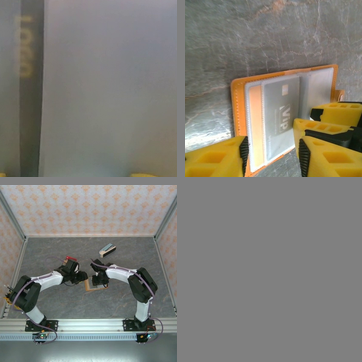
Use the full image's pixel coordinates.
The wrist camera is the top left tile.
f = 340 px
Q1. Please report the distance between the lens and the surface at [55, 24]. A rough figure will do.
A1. 76 millimeters

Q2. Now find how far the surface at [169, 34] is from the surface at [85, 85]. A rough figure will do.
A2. 23 millimeters

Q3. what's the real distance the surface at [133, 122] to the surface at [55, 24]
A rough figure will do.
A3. 30 millimeters

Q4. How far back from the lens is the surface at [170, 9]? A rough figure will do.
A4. 72 millimeters

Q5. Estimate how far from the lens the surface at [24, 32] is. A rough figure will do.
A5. 77 millimeters

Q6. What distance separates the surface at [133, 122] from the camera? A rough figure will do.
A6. 83 millimeters

